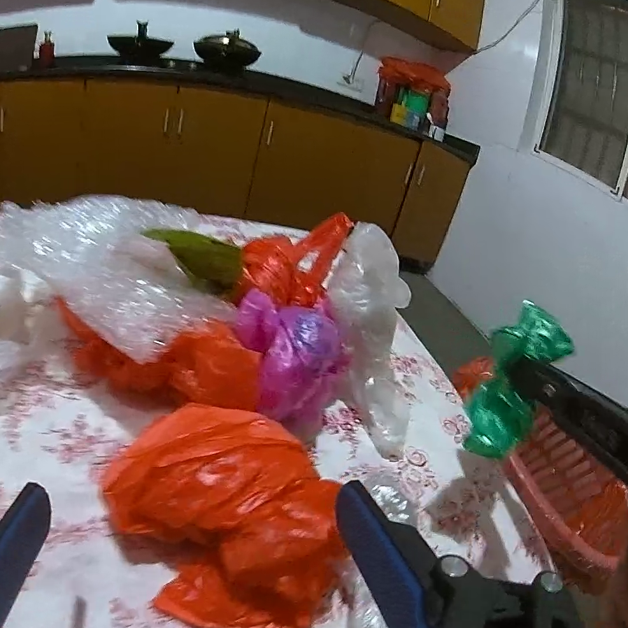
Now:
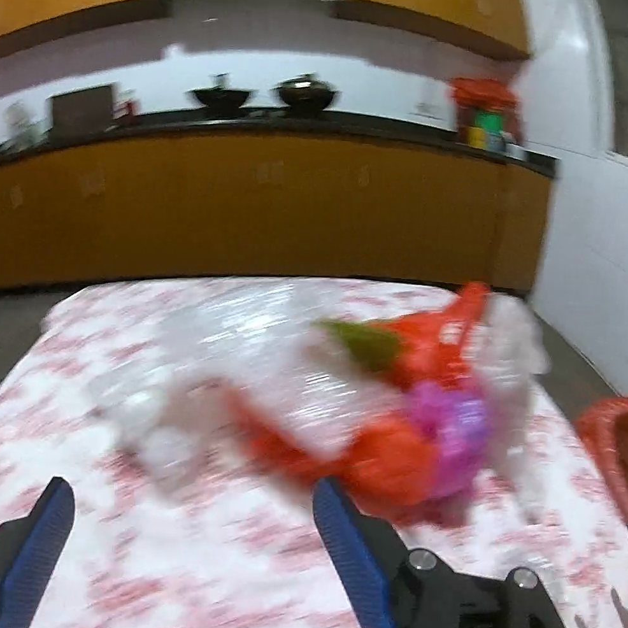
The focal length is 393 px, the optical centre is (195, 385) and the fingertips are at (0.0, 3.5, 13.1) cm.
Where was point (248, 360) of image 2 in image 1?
[73, 265]
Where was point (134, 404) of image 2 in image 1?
out of view
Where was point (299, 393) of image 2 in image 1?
[119, 296]
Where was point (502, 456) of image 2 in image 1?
[356, 385]
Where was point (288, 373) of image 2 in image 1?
[110, 276]
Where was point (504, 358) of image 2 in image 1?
[360, 283]
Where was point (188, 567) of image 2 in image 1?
[4, 475]
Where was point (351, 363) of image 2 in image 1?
[180, 274]
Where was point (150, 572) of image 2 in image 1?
out of view
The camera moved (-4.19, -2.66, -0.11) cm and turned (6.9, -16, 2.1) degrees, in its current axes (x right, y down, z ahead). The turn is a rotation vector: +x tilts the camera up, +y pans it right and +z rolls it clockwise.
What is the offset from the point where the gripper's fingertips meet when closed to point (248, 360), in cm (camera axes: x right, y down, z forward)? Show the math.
Match in image 1: (73, 265)
Lens distortion: too large to triangulate
Depth by eye ≈ 22.1 cm
Right of the camera = (x - centre x) · depth / focal length = (248 - 195) · 22.1 / 393 = 3.0 cm
Down from the camera = (y - centre y) · depth / focal length = (360 - 385) · 22.1 / 393 = -1.4 cm
From the fingertips = (right, down, depth) - fingertips = (3.0, -1.4, 22.1) - (0.0, 3.5, 13.1) = (3.0, -4.9, 9.0) cm
Between the fingers? no
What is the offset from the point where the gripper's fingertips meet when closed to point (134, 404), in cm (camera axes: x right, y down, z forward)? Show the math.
Match in image 1: out of view, so can't triangulate
Depth by eye ≈ 25.6 cm
Right of the camera = (x - centre x) · depth / focal length = (134 - 195) · 25.6 / 393 = -4.0 cm
Down from the camera = (y - centre y) · depth / focal length = (404 - 385) · 25.6 / 393 = 1.2 cm
From the fingertips = (right, down, depth) - fingertips = (-4.0, 1.2, 25.6) - (0.0, 3.5, 13.1) = (-4.0, -2.3, 12.5) cm
Between the fingers? no
